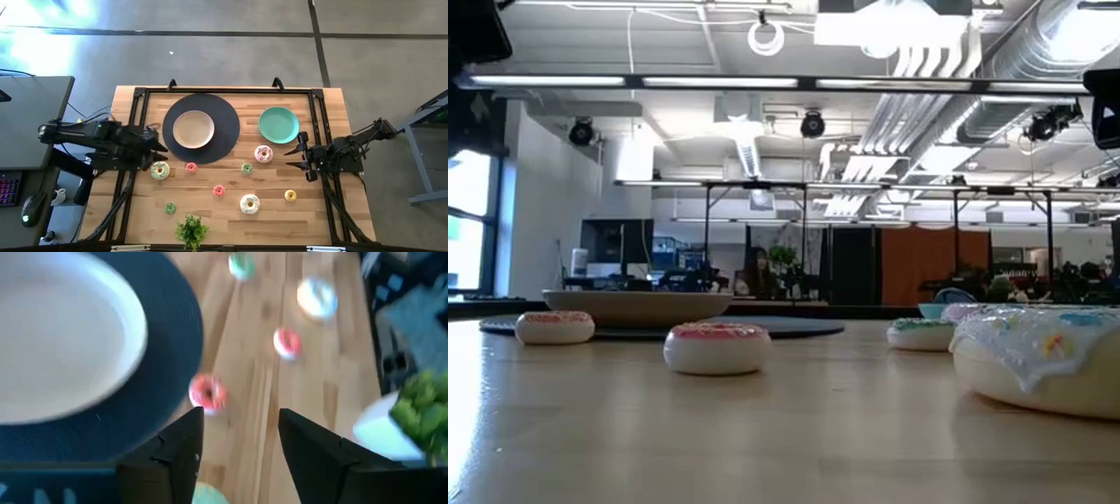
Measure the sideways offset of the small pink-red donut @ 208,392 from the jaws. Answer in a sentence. My estimate is 0.031 m left.
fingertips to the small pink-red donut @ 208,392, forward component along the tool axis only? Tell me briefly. 0.154 m more.
